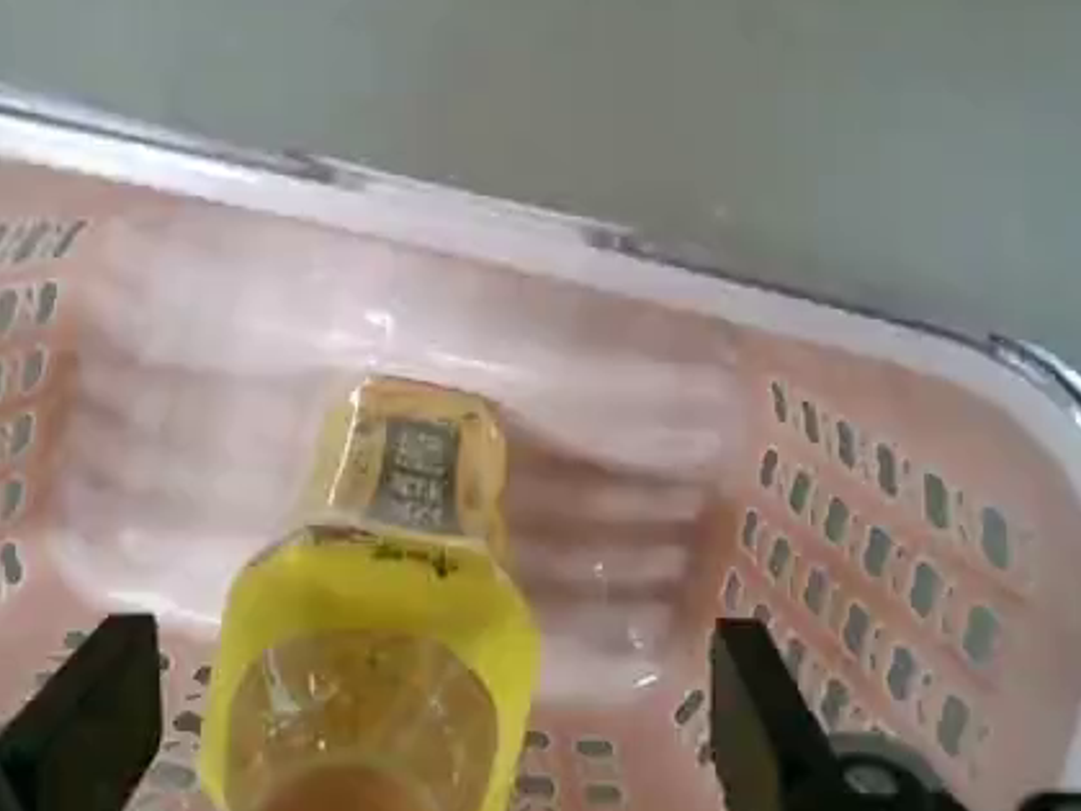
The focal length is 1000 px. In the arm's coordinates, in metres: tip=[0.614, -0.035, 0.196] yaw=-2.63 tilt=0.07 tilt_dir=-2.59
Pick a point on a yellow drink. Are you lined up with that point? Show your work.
Yellow drink: pixel (364, 670)
Where the gripper would land: (441, 556)
Gap right in the image ≈ -0.013 m
Gap up in the image ≈ -0.009 m
Image right, in the arm's axes = (cos(yaw), sin(yaw)) = (cos(-2.63), sin(-2.63)) = (-0.872, -0.490)
Image up, in the arm's axes = (-sin(yaw), cos(yaw)) = (0.490, -0.872)
Move = gap right × image right + gap up × image up = -0.013 × (-0.872, -0.490) + (-0.009) × (0.490, -0.872) = (0.007, 0.014) m
New position = tip + move = (0.614, -0.035) + (0.007, 0.014) = (0.621, -0.021) m
Distance to move = √(0.007² + 0.014²) = 0.016 m
Lined up (within 0.02 m)? 0.016 < 0.02, so yes
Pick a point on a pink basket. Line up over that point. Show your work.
Pink basket: pixel (899, 531)
Where the gripper would land: (441, 556)
Gap right in the image ≈ 0.116 m
Gap up in the image ≈ -0.017 m (measured parallel to the ground, though from here the point appears above the landing spot)
Image right, in the arm's axes = (cos(yaw), sin(yaw)) = (cos(-2.63), sin(-2.63)) = (-0.872, -0.490)
Image up, in the arm's axes = (-sin(yaw), cos(yaw)) = (0.490, -0.872)
Move = gap right × image right + gap up × image up = 0.116 × (-0.872, -0.490) + (-0.017) × (0.490, -0.872) = (-0.109, -0.042) m
New position = tip + move = (0.614, -0.035) + (-0.109, -0.042) = (0.505, -0.077) m
Distance to move = √((-0.109)² + (-0.042)²) = 0.117 m
Lined up already (within 0.02 m)? 0.117 ≥ 0.02, so no
